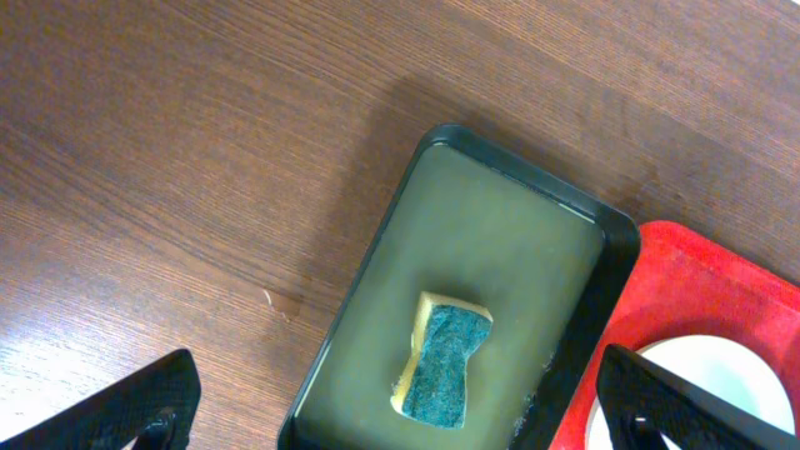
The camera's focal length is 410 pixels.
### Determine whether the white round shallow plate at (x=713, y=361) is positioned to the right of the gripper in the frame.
Yes.

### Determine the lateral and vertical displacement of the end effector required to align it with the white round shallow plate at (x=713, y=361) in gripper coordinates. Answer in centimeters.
Right 27.6 cm, then down 19.2 cm.

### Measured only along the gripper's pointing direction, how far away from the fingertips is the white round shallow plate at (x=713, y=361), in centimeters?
~19.6 cm.

